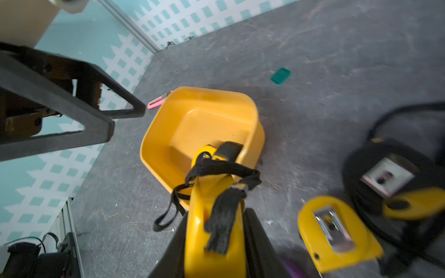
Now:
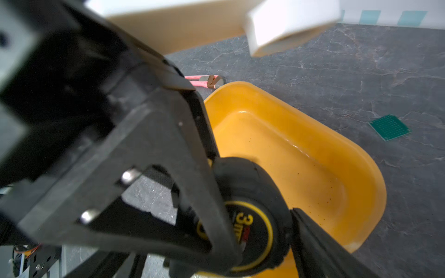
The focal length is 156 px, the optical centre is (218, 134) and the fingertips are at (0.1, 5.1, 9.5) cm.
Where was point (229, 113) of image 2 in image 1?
[183, 116]
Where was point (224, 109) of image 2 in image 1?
[176, 114]
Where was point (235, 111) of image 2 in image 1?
[186, 113]
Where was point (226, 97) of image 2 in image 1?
[174, 103]
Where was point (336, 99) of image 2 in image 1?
[249, 72]
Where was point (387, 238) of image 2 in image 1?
[286, 148]
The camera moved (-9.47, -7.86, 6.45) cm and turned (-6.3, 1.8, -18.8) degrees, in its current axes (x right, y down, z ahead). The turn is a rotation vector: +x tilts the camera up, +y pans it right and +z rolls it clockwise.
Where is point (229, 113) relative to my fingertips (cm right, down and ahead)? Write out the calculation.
Match in image 1: (183, 116)
Lens distortion: small
Corrected for the turn = (183, 116) rotated by (6.3, -1.8, 18.8) degrees = (188, 87)
Parallax in x = 188 - 229 = -41 px
Pixels from centre = 188 - 218 = -30 px
Depth = (focal length × move right - pixels from centre × move ahead) / parallax = (156 × (-9.47) - (-30) × 6.45) / (-41) = (-1477.32 - (-193.5)) / (-41) = -1283.82 / (-41) = 31.3 cm
Right of the camera ≈ 2.1 cm
Down from the camera ≈ -4.0 cm
Offset = (right, down, depth) - fingertips = (2.1, -4.0, 31.3) - (0.1, 5.1, 9.5) = (2.0, -9.1, 21.8) cm
Between the fingers? no
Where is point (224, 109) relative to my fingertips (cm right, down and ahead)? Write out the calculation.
Match in image 1: (176, 114)
Lens distortion: small
Corrected for the turn = (176, 114) rotated by (6.3, -1.8, 18.8) degrees = (182, 82)
Parallax in x = 182 - 224 = -42 px
Pixels from centre = 182 - 218 = -36 px
Depth = (focal length × move right - pixels from centre × move ahead) / parallax = (156 × (-9.47) - (-36) × 6.45) / (-42) = (-1477.32 - (-232.2)) / (-42) = -1245.12 / (-42) = 29.6 cm
Right of the camera ≈ 1.0 cm
Down from the camera ≈ -4.5 cm
Offset = (right, down, depth) - fingertips = (1.0, -4.5, 29.6) - (0.1, 5.1, 9.5) = (0.9, -9.6, 20.1) cm
Between the fingers? no
